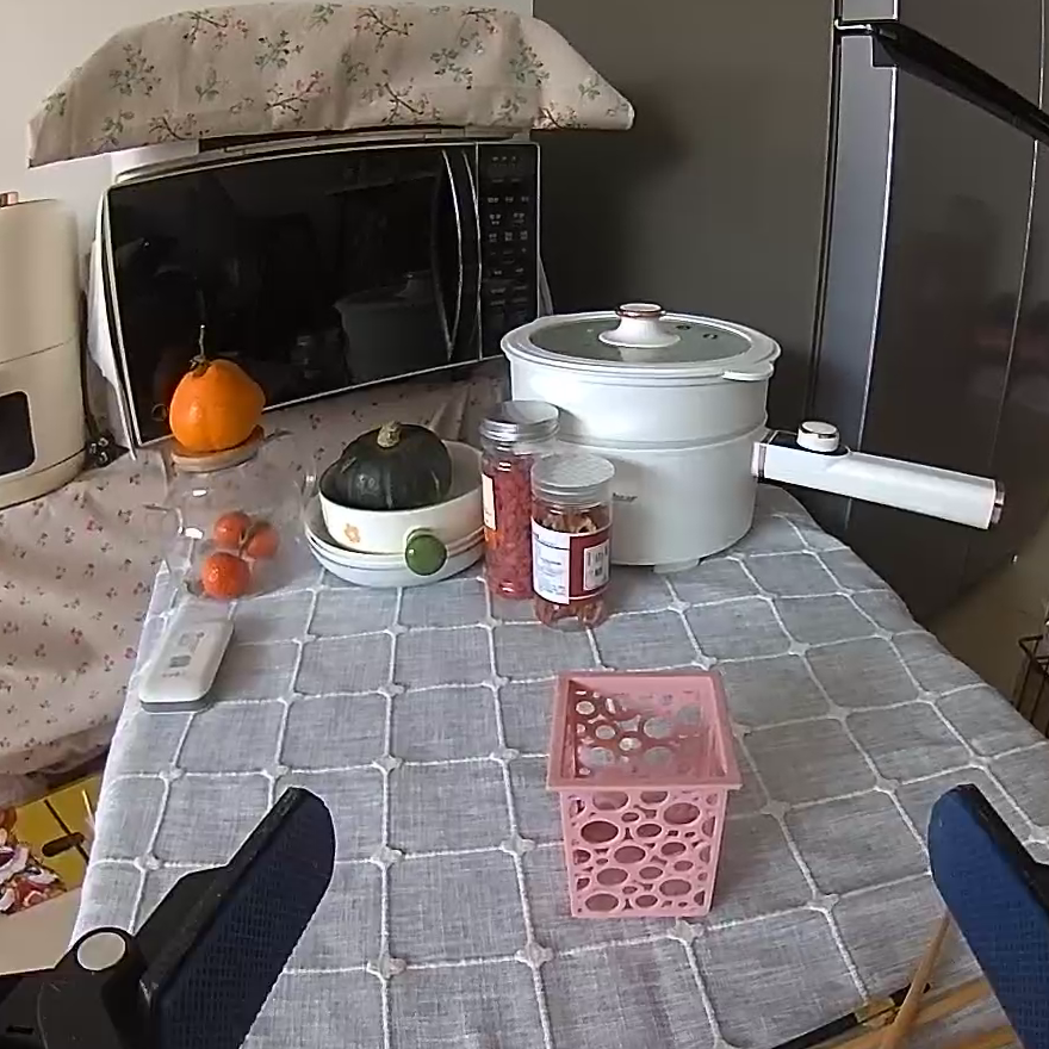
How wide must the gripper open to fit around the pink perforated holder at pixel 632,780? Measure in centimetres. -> Roughly 6.9 centimetres.
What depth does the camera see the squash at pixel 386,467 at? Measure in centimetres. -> Looks like 56.6 centimetres.
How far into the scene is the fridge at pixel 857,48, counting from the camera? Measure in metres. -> Estimated at 0.546 metres.
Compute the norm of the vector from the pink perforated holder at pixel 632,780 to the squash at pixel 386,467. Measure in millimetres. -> Straight line: 384 millimetres.
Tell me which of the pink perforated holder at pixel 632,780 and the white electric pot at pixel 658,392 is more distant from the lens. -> The farther one is the white electric pot.
